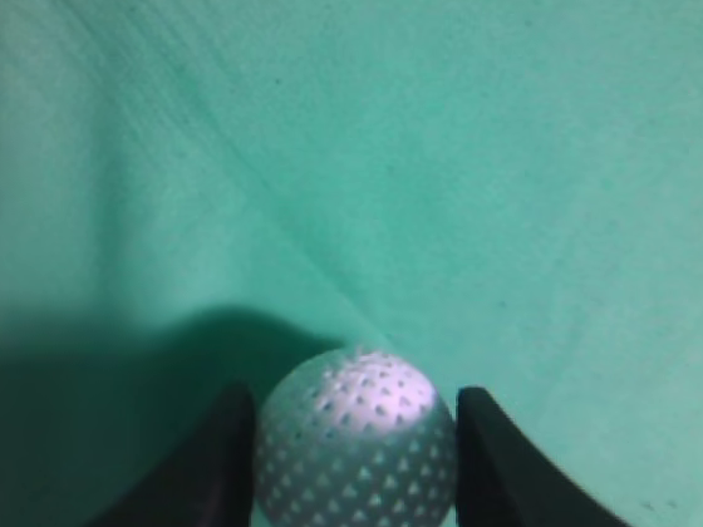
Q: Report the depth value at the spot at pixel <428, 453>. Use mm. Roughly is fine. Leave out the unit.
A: 102
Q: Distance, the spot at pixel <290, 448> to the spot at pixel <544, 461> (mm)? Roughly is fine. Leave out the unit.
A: 40
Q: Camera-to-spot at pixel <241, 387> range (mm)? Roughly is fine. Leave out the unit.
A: 114
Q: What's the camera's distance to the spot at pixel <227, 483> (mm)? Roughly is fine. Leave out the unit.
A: 88
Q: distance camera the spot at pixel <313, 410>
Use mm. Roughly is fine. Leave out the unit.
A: 104
